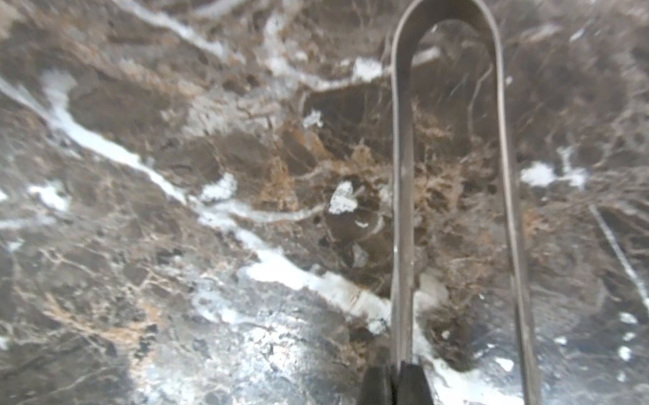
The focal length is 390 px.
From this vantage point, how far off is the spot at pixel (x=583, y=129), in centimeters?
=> 11.1 cm
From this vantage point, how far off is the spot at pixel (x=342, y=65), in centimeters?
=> 12.3 cm
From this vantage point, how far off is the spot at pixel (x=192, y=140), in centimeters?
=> 13.3 cm
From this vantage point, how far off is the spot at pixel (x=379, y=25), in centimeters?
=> 12.0 cm
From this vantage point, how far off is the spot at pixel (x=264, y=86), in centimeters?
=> 12.7 cm
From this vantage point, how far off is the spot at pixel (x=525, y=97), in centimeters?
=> 11.4 cm
